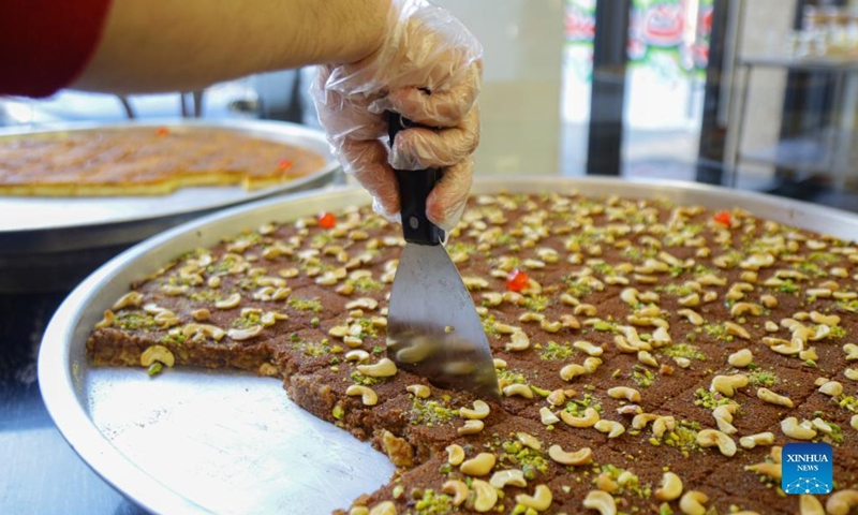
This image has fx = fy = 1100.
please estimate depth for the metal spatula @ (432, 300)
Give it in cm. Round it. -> 88 cm.
